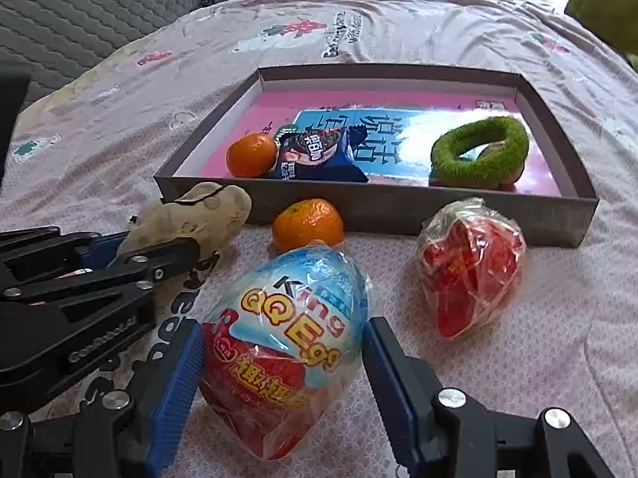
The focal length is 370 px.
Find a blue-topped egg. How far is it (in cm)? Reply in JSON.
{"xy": [289, 341], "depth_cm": 10.5}
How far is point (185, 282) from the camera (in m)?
0.22
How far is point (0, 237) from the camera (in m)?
0.16
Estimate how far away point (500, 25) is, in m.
0.52
